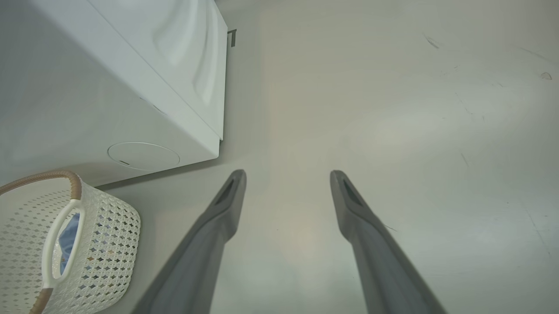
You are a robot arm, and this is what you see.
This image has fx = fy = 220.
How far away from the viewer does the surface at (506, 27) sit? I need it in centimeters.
Estimated at 41.5 cm.
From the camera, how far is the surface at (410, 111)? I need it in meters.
Approximately 0.396 m.
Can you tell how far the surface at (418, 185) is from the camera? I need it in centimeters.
It's roughly 33.8 cm from the lens.
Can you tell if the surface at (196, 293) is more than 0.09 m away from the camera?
No.
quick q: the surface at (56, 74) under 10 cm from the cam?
No.
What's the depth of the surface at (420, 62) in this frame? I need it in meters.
0.437 m, roughly.
